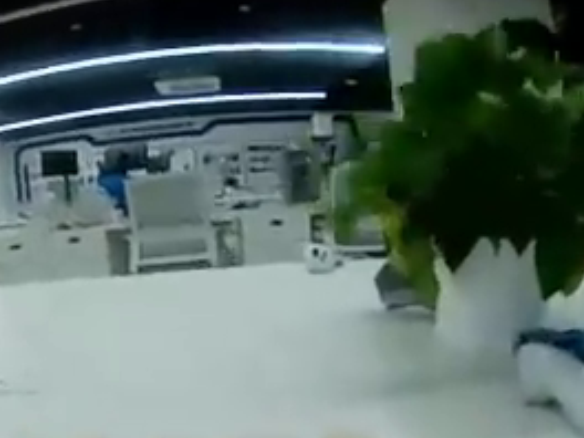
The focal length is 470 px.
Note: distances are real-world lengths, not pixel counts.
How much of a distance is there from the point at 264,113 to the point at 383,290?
18.688 ft

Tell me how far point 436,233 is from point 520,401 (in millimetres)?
164

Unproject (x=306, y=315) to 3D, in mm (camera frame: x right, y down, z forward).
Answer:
(20, 128, 610)

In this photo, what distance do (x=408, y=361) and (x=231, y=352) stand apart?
0.19 m

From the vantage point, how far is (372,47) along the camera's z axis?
500.7 centimetres

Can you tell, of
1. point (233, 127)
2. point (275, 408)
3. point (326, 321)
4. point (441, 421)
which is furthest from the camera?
point (233, 127)

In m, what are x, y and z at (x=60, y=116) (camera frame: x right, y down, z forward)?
(-3.009, -1.482, 5.568)

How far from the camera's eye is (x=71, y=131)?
18.586 feet

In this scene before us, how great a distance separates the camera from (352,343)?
494 mm

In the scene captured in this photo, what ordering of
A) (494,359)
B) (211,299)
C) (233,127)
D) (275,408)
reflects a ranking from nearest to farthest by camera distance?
(275,408), (494,359), (211,299), (233,127)

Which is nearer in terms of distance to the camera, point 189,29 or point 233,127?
point 189,29

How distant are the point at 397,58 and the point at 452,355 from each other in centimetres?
342.9

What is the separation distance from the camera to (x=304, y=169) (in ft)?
10.74

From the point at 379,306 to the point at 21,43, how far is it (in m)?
4.50

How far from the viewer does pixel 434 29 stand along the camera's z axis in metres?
2.84

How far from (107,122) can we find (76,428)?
605.5 cm

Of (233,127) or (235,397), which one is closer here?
(235,397)

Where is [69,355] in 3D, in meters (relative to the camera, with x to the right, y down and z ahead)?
(-0.258, 0.154, 0.478)

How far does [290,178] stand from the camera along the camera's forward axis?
3.26 meters

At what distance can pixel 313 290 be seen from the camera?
75.3cm

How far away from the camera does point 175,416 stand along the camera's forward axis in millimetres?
336

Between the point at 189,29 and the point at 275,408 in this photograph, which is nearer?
the point at 275,408

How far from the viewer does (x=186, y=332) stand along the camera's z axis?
0.55m
